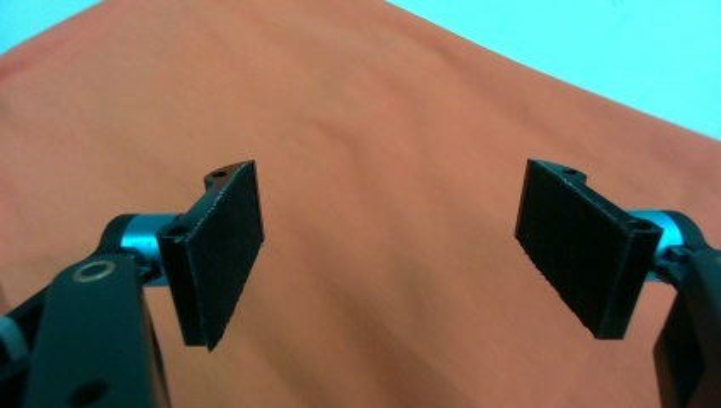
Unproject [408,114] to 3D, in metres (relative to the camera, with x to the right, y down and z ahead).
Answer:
(0.028, -0.050, 0.209)

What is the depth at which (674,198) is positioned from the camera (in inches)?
6.72

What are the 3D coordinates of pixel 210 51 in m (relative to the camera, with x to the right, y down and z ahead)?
(-0.100, -0.101, 0.245)

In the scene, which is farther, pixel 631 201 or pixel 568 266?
pixel 631 201

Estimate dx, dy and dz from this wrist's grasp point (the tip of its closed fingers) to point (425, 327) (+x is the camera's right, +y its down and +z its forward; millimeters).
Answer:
(19, 45, 42)

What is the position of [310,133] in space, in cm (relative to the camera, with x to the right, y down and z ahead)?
(-2.8, -3.9, 20.7)

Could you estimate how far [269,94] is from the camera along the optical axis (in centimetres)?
22.4

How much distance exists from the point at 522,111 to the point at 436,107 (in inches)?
1.86

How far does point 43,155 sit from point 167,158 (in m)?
0.073

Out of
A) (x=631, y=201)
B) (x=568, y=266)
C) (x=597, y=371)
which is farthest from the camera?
(x=631, y=201)

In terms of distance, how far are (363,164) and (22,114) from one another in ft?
0.699

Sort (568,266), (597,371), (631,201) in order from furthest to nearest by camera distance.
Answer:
(631,201), (597,371), (568,266)

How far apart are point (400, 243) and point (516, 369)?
6.9cm

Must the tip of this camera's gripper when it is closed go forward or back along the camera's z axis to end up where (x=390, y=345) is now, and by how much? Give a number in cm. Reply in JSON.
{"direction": "forward", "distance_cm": 3.9}

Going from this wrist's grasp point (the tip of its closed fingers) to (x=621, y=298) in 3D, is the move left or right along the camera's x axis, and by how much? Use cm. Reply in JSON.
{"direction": "right", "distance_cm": 4.6}

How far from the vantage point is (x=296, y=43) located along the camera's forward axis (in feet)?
0.803

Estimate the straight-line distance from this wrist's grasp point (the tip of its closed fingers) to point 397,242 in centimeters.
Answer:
6.3

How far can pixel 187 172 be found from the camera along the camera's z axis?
0.652 feet

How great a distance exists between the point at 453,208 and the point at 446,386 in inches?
3.08

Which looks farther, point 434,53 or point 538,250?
point 434,53

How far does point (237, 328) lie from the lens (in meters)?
0.158

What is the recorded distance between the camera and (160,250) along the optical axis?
7.1 cm

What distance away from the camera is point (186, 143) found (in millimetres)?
208

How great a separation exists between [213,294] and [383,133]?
0.473ft

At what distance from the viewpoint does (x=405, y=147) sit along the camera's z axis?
0.198 meters

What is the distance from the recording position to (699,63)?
0.221 meters

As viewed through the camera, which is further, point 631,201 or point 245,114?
point 245,114
